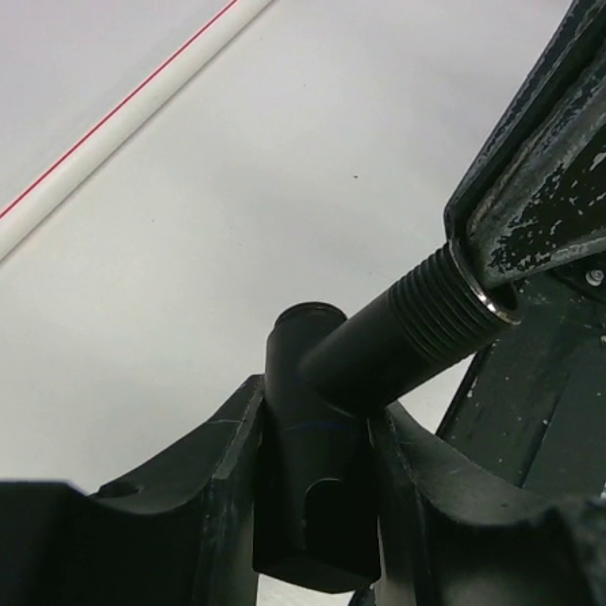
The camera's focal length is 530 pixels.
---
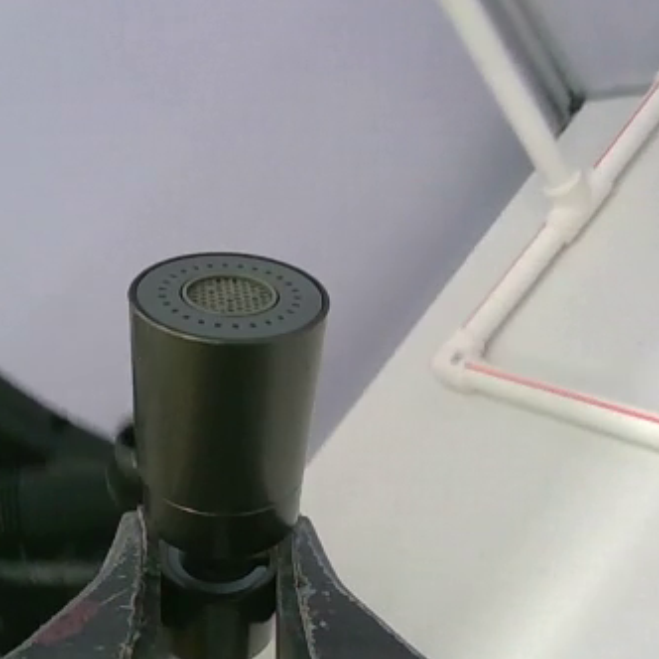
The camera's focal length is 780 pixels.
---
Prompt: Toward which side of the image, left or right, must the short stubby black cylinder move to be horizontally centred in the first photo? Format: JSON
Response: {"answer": "left"}

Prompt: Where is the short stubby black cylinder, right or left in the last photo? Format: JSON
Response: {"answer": "left"}

